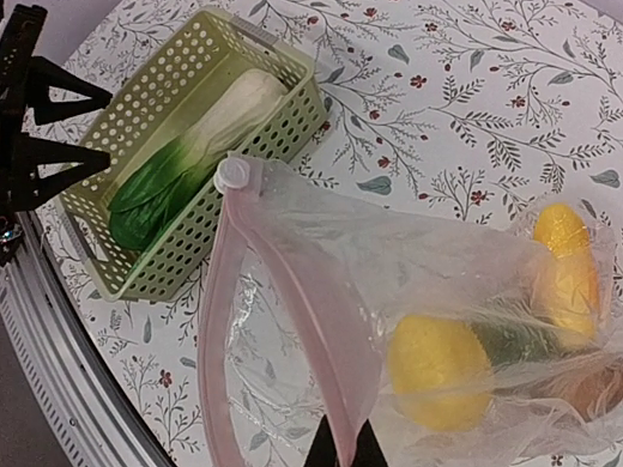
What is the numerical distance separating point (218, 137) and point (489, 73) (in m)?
0.282

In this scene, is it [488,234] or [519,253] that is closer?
[519,253]

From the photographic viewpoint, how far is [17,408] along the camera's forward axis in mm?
465

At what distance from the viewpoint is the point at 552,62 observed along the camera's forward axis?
354 millimetres

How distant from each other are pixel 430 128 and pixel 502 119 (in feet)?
0.241

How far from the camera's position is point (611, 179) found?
0.307 metres

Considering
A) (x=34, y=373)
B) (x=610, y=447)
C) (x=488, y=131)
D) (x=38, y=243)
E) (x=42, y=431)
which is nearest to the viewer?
(x=610, y=447)

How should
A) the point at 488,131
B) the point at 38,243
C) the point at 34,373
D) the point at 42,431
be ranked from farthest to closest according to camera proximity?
1. the point at 38,243
2. the point at 34,373
3. the point at 42,431
4. the point at 488,131

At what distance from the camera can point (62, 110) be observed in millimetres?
308

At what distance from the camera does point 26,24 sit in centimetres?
19.0

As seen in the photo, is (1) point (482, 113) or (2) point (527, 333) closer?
(2) point (527, 333)

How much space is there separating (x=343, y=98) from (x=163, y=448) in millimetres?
425

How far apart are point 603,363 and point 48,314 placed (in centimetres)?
63.5

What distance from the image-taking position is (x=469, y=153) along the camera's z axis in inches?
14.18

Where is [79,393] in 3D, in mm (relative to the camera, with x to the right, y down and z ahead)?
(-293, 201, 432)

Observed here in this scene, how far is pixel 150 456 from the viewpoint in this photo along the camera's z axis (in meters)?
0.381

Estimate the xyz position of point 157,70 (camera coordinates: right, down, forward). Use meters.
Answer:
(-0.187, -0.193, 0.440)

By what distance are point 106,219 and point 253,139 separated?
251mm

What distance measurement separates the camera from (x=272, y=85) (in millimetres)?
356

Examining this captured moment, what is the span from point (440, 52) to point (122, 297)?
40.8cm

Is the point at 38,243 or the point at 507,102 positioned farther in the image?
the point at 38,243

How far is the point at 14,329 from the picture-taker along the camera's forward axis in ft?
1.647

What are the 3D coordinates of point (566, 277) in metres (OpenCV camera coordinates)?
(0.187, 0.034, 0.260)
